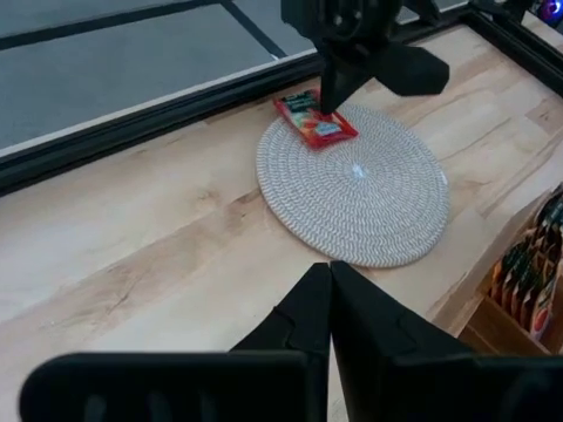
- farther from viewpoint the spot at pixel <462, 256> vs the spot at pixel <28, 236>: the spot at pixel <462, 256>
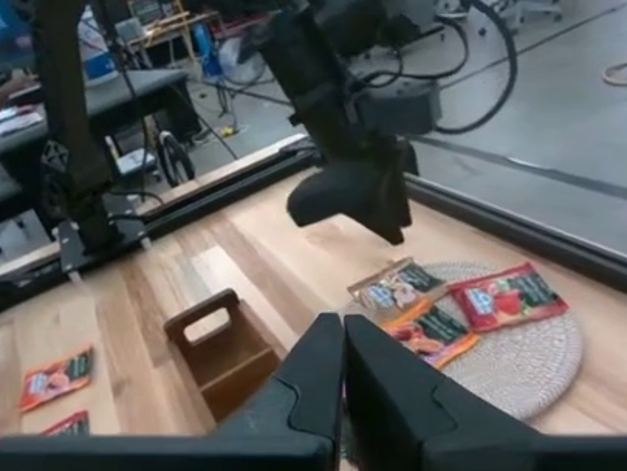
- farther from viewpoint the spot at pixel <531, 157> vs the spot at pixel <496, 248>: the spot at pixel <531, 157>
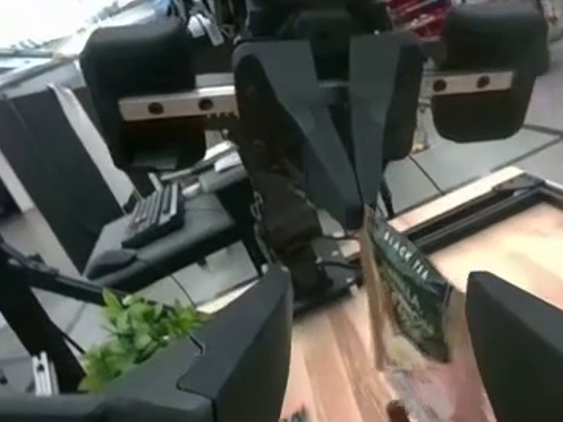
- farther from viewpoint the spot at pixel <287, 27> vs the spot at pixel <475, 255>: the spot at pixel <475, 255>
